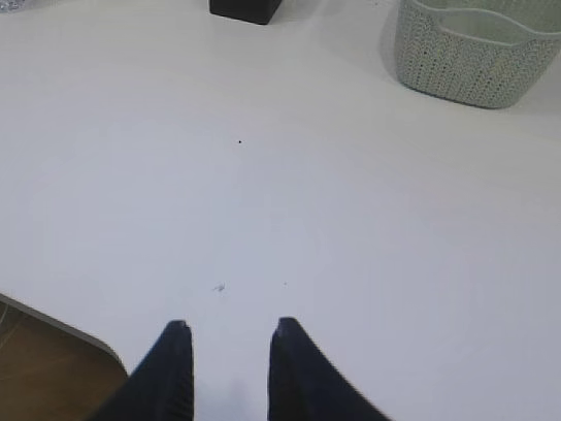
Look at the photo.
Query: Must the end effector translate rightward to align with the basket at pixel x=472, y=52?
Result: Yes.
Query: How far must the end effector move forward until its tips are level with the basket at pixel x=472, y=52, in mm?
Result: Roughly 371 millimeters ahead of the tips.
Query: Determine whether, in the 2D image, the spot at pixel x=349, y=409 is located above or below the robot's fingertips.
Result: In the 2D image, the spot at pixel x=349, y=409 is below the robot's fingertips.
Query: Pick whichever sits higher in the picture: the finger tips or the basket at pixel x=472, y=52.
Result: The basket at pixel x=472, y=52 is higher in the picture.
